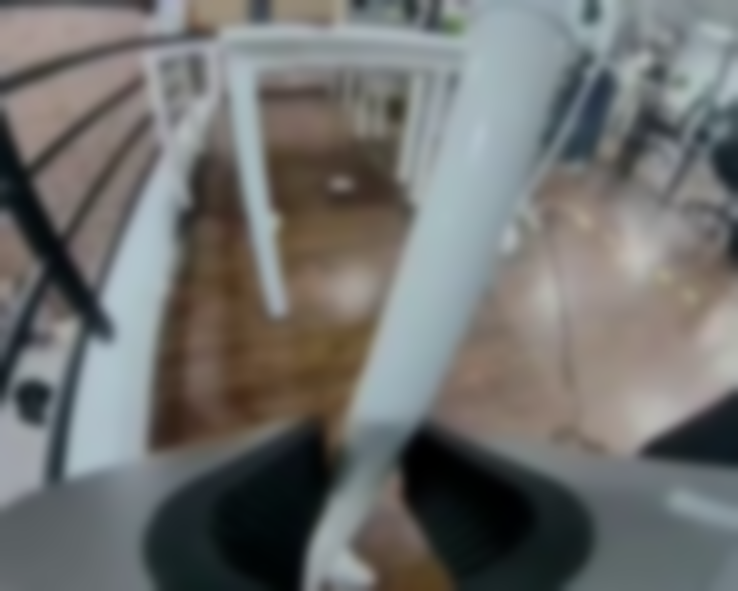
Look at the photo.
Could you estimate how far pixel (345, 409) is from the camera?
roughly 78 cm
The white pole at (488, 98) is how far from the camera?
roughly 6 cm
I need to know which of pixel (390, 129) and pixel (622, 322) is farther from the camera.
pixel (390, 129)
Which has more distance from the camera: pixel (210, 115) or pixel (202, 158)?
pixel (210, 115)
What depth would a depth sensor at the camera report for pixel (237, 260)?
roughly 112 cm
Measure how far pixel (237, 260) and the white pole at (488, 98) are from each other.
roughly 118 cm
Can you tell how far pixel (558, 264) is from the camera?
roughly 127 cm
